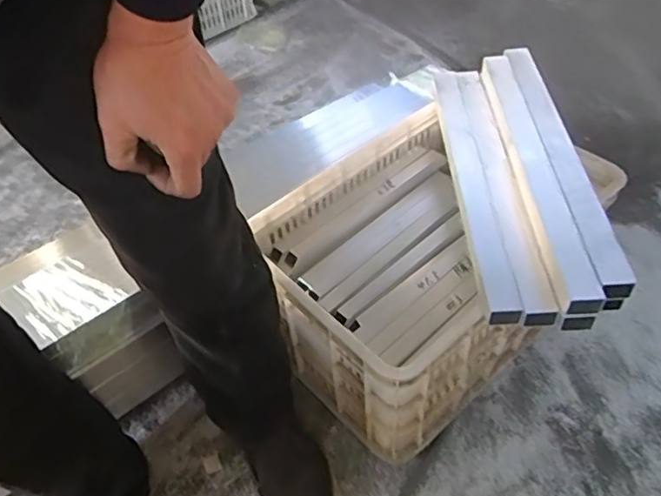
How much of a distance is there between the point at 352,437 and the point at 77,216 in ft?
2.527

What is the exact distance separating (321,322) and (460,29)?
46.82 inches

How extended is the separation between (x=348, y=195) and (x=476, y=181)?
0.222 metres

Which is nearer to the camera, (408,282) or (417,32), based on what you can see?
(408,282)

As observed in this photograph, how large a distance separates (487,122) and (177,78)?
623 millimetres

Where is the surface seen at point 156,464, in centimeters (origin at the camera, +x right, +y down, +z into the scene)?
(-26.4, 32.7, 88.2)

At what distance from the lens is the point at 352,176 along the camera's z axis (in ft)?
3.164

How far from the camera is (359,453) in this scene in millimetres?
890

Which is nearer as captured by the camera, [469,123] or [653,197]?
[469,123]

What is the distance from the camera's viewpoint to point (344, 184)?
960mm

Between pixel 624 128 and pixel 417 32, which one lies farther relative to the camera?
pixel 417 32

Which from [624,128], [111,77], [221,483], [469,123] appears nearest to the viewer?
[111,77]

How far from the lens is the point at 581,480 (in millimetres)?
849

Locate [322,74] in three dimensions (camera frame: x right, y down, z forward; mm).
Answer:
(-22, -449, 1532)

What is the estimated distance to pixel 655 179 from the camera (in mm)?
1248

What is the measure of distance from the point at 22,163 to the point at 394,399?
1.044 metres

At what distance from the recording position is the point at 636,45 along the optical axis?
1552 millimetres

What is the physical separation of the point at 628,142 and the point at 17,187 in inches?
53.84

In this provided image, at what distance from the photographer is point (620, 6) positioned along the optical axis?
1619mm

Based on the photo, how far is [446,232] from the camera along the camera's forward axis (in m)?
0.942

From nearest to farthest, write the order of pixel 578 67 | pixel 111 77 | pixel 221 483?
pixel 111 77, pixel 221 483, pixel 578 67

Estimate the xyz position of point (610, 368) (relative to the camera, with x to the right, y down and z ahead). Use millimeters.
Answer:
(455, 196, 963)

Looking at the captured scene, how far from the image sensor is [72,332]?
0.742 m
